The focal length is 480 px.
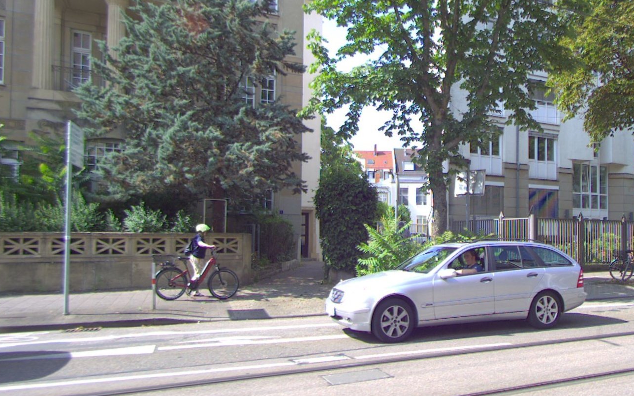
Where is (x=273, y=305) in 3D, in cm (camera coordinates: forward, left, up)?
(1076, 92, -226)

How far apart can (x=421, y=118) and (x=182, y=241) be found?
23.3ft

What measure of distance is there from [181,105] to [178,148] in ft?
4.83

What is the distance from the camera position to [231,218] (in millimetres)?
19873

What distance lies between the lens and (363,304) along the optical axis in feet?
22.4

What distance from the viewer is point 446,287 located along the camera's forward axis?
7076mm

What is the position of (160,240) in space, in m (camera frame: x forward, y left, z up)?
(13.78, 4.16, -1.13)

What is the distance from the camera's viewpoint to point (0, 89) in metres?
17.9

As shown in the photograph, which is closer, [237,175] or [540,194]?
[237,175]

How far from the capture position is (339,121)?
13122mm

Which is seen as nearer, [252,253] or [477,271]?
[477,271]

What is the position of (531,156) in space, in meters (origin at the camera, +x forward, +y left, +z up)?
(25.05, -11.60, 2.20)

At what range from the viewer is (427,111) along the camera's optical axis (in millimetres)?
12679

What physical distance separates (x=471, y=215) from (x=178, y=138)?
44.9 ft

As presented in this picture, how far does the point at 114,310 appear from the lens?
9.88 meters

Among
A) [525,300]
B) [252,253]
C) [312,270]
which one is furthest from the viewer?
[312,270]

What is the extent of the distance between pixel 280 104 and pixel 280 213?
7387mm

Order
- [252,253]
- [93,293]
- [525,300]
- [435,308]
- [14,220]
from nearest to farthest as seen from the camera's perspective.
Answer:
1. [435,308]
2. [525,300]
3. [93,293]
4. [14,220]
5. [252,253]

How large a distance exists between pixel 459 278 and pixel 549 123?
2162 centimetres

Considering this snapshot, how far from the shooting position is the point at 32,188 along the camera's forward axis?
52.5ft

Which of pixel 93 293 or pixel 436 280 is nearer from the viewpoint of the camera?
pixel 436 280

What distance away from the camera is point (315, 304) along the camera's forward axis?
1086 cm

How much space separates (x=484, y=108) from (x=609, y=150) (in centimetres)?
1936
